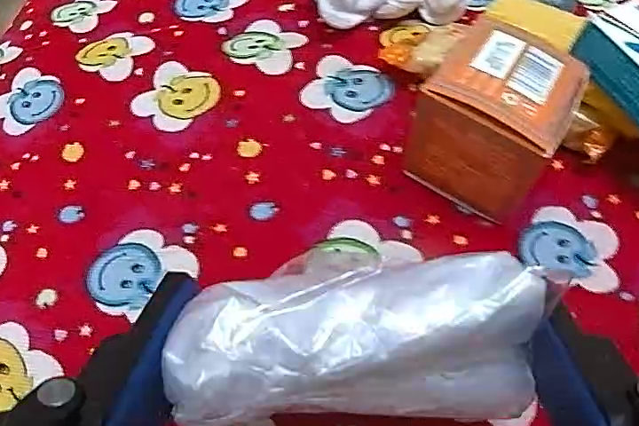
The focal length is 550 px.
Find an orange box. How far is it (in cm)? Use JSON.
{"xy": [494, 111], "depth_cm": 15.7}
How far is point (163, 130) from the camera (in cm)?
21.1
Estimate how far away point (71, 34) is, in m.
0.251
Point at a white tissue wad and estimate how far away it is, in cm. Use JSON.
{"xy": [415, 339], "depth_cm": 8.7}
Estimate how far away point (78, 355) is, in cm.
14.4
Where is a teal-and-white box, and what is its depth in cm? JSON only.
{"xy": [637, 59], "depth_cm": 17.0}
